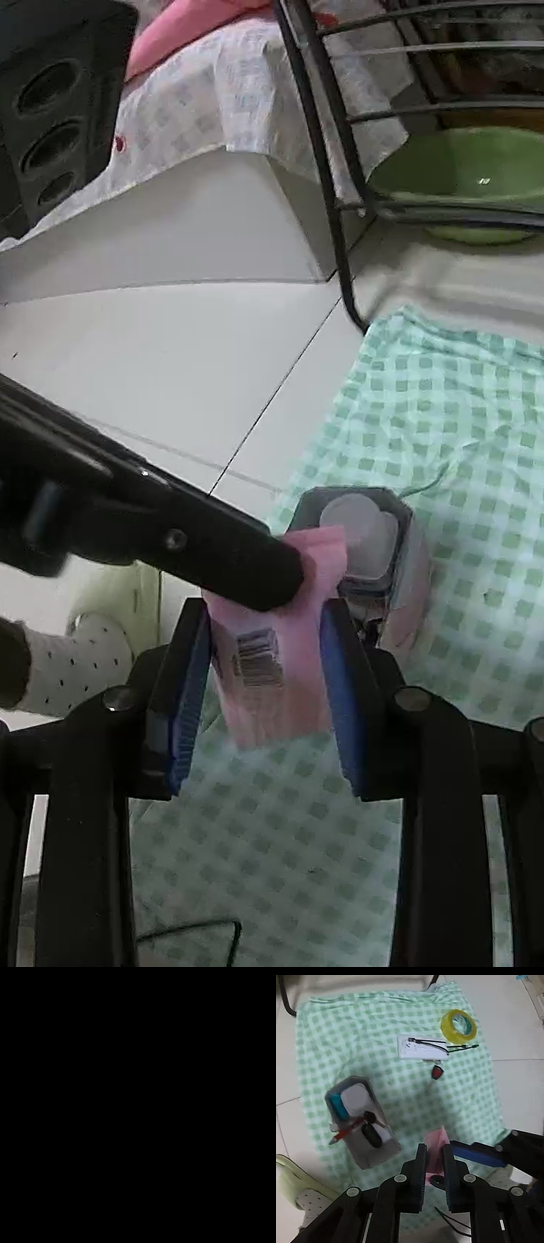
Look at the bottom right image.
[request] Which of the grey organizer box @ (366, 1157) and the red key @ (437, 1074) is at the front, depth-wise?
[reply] The grey organizer box
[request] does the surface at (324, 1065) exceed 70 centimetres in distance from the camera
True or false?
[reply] False
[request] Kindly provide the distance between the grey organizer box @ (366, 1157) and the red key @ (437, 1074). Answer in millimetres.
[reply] 297 millimetres
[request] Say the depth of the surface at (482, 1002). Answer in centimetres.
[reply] 52.1 centimetres
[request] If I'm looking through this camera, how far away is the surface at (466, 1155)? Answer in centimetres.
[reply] 13.9 centimetres
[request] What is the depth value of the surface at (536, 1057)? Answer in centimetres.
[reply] 66.3 centimetres
